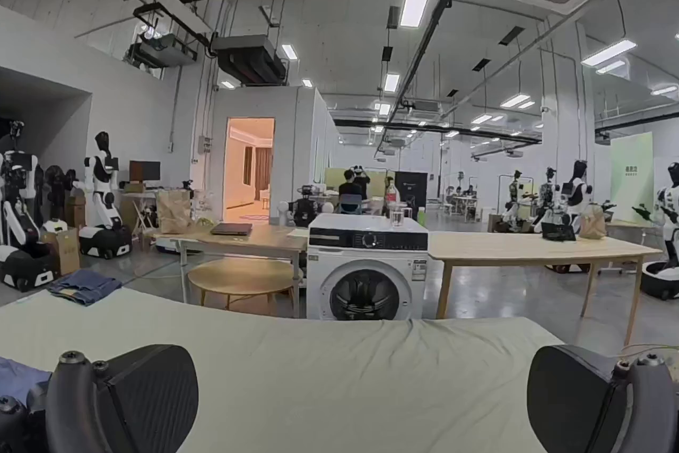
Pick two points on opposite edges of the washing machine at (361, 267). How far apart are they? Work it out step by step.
Real span ≈ 57.7 cm
Endpoints: (307, 265), (426, 270)
Apparent span = √((426 − 307)² + (270 − 265)²) = 119 px
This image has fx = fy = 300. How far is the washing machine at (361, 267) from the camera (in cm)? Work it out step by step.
Distance = focal length × real span ÷ apparent span = 300 × 57.7 ÷ 119 = 145.5 cm
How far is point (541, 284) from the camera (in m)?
3.071
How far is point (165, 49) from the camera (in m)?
4.240
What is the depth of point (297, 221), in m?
2.794
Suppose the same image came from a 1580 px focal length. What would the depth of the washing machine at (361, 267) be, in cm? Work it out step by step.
Distance = focal length × real span ÷ apparent span = 1580 × 57.7 ÷ 119 = 766.1 cm
